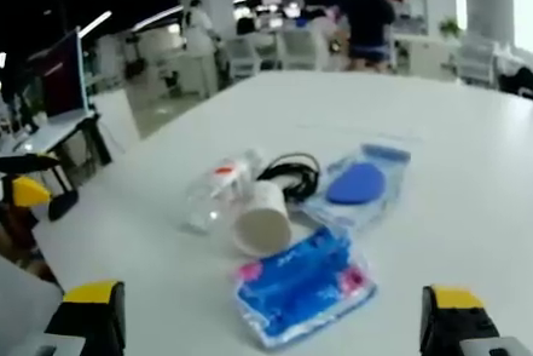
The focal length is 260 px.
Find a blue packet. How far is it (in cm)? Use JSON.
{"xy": [308, 285], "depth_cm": 23.8}
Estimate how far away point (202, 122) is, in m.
0.727
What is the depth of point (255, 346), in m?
0.206
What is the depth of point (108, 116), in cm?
174.0
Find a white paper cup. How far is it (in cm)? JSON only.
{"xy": [260, 227], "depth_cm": 28.5}
